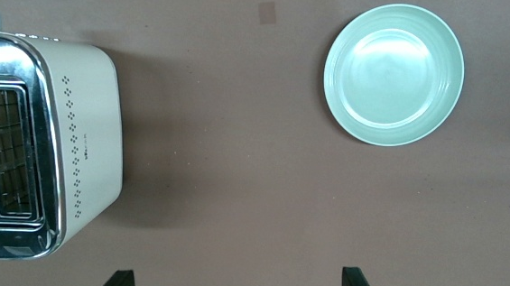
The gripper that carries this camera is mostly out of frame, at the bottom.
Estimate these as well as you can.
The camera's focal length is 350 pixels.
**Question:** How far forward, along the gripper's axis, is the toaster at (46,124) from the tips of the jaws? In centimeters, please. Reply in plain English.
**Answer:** The approach-axis offset between the TCP and the toaster at (46,124) is 19.9 centimeters.

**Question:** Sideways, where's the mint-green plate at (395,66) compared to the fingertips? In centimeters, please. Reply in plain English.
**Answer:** With respect to the gripper tips, the lateral displacement of the mint-green plate at (395,66) is 20.3 centimeters right.

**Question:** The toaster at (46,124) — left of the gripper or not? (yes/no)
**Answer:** Yes.

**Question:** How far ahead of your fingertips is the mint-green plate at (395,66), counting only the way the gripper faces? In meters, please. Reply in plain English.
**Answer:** Counting only the direction the gripper points, the mint-green plate at (395,66) is ahead of the jaw tips by 0.358 meters.

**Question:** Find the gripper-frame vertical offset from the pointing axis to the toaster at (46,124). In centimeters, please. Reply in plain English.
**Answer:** The gripper's vertical error to the toaster at (46,124), expressed in its own frame, is 6.5 centimeters up.

